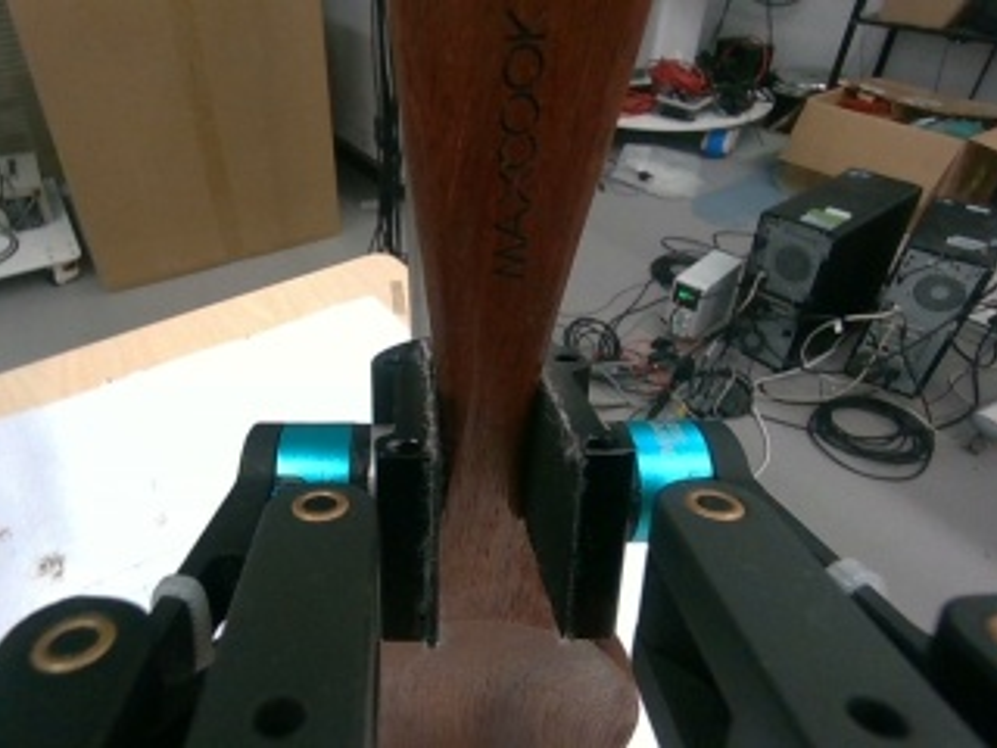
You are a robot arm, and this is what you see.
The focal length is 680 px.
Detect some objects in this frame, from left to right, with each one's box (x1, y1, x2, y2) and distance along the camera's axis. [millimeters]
- cardboard box: [9, 0, 340, 290]; 1787 mm
- white power supply box: [667, 249, 742, 340]; 1605 mm
- black computer tower: [735, 168, 922, 371]; 1392 mm

